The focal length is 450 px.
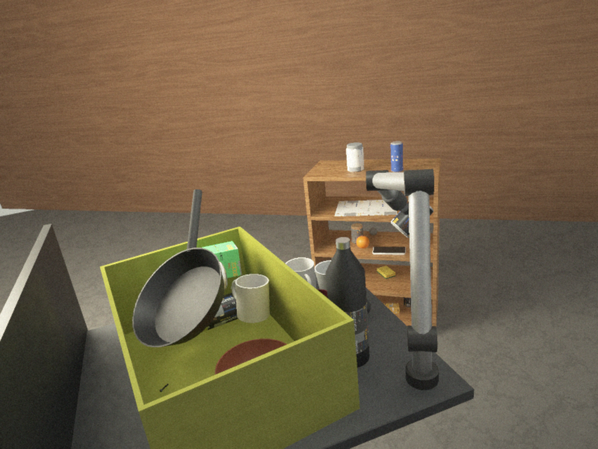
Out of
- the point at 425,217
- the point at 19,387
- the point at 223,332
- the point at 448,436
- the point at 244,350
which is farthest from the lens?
the point at 448,436

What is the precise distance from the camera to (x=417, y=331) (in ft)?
3.044

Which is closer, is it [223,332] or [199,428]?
[199,428]

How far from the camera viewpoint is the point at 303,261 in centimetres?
141.5

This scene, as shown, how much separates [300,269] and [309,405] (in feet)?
1.986

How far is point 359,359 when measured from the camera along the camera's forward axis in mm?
1038

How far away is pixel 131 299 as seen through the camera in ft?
4.080

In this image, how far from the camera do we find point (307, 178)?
6.940 ft

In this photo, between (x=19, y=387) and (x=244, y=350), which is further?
(x=244, y=350)

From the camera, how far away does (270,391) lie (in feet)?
2.623

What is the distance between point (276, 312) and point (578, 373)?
146.7 cm

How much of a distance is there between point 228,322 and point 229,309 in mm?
44

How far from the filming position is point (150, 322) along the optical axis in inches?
39.51

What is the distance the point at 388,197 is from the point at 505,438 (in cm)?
109.1

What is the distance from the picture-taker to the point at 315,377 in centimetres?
84.2

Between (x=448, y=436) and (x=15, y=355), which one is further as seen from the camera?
(x=448, y=436)

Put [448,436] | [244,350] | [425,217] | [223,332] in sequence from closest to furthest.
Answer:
1. [425,217]
2. [244,350]
3. [223,332]
4. [448,436]

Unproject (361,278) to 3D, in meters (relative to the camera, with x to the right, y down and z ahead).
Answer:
(0.135, 0.118, 0.969)

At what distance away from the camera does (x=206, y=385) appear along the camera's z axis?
0.731 metres

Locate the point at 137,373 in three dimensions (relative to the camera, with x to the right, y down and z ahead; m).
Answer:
(-0.398, 0.368, 1.102)

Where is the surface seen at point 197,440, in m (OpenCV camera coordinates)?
(-0.171, 0.365, 0.755)

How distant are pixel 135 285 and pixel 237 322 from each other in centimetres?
29.9

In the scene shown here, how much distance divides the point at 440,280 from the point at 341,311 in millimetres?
1986
